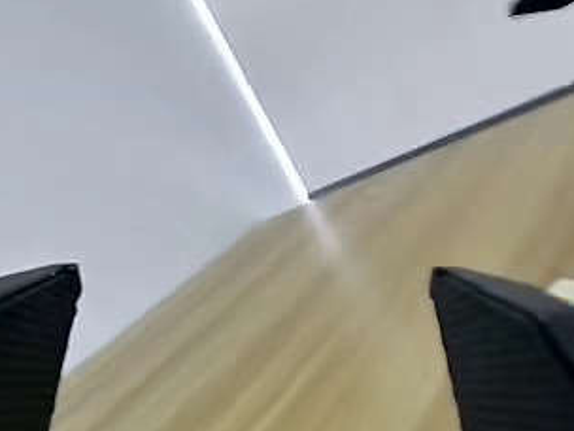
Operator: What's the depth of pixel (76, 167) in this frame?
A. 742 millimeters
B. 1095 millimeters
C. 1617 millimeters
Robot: A. 742 millimeters
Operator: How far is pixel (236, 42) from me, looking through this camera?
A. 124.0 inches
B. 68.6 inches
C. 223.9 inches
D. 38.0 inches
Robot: D. 38.0 inches
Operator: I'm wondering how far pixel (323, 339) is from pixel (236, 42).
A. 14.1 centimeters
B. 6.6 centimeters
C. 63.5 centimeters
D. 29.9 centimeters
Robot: C. 63.5 centimeters
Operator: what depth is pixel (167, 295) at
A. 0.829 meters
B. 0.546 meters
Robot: A. 0.829 meters
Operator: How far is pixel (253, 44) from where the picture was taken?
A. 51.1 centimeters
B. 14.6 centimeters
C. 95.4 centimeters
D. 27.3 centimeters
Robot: C. 95.4 centimeters
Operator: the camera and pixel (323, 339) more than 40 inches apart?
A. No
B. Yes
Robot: A. No
